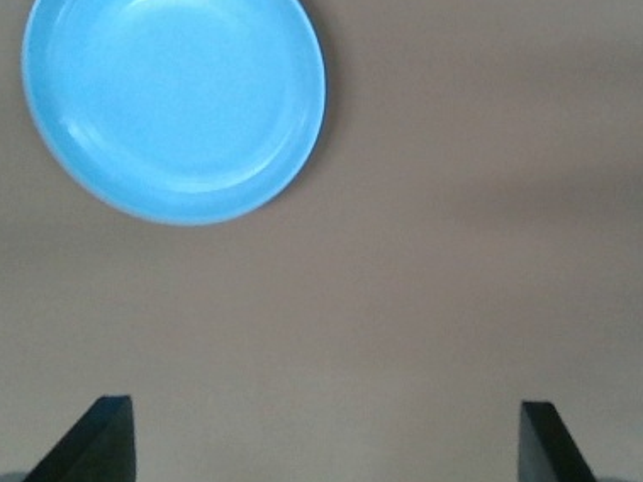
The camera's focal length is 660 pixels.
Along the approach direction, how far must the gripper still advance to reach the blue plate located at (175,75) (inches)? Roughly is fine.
About 12 in, forward only.
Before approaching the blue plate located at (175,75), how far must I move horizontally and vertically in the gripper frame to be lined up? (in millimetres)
In the tool frame, pointing the fingers straight at the blue plate located at (175,75) calls for a shift of 124 mm left and 96 mm up.
